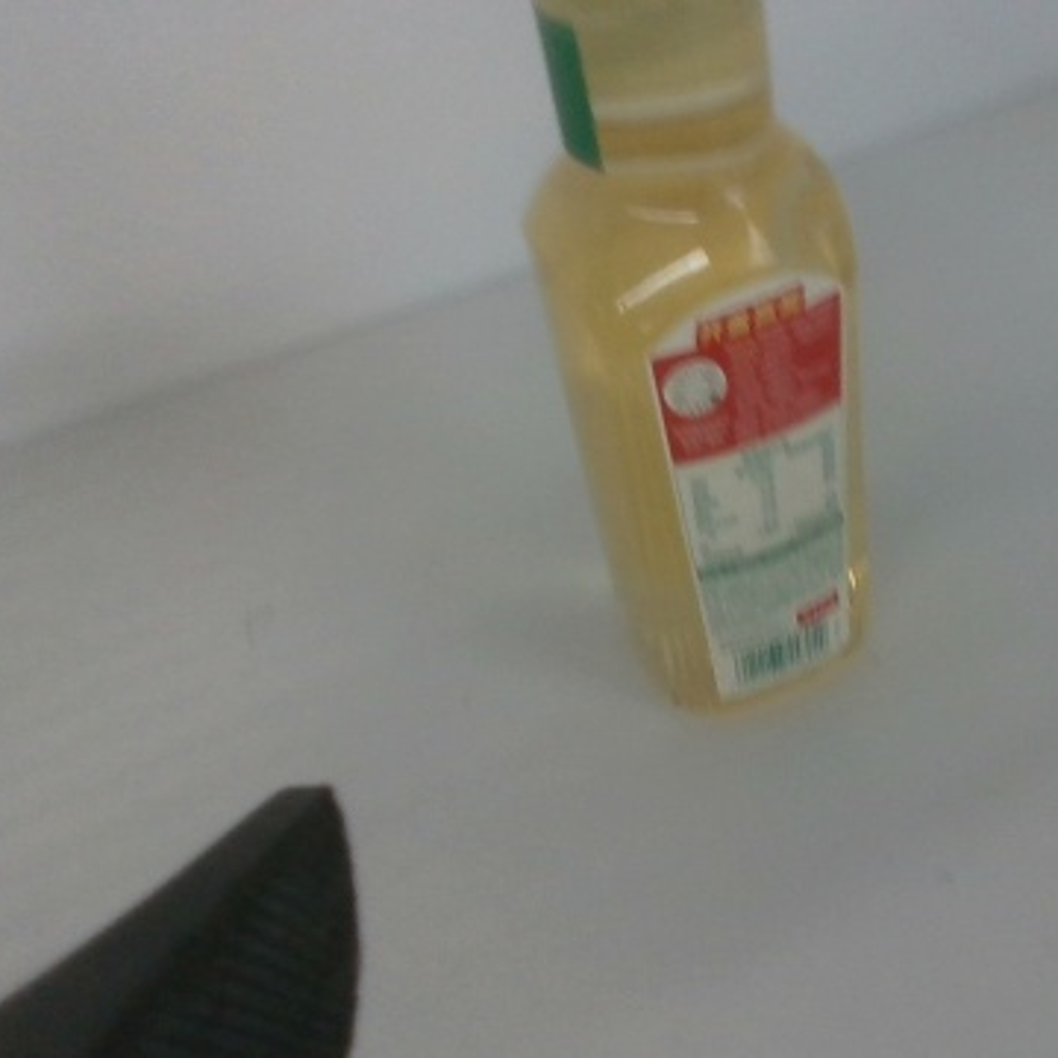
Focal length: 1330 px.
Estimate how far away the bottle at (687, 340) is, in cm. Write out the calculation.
Real span ≈ 6.1 cm
Edge pixels: (562, 371), (854, 299)
Span in pixels = √((854 − 562)² + (371 − 299)²) = 301 px
Distance from the camera = focal length × real span / span in pixels = 1330 × 6.1 / 301 = 27.0 cm
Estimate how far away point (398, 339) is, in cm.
47.1
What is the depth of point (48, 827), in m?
0.34
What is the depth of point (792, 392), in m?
0.27
